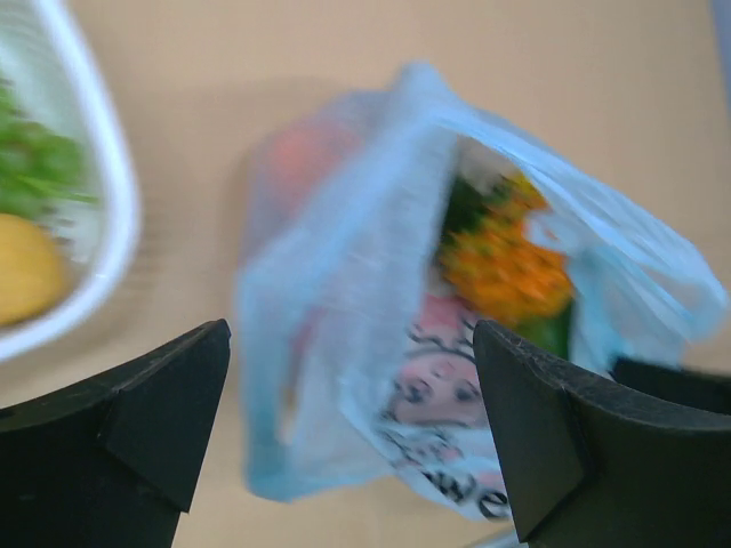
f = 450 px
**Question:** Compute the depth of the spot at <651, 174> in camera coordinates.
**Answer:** 0.536 meters

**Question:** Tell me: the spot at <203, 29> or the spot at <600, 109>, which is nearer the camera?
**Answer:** the spot at <203, 29>

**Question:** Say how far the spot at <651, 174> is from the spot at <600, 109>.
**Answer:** 0.107 meters

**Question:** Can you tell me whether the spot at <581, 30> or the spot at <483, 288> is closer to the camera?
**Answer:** the spot at <483, 288>

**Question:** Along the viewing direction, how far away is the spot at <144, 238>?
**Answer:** 0.305 meters

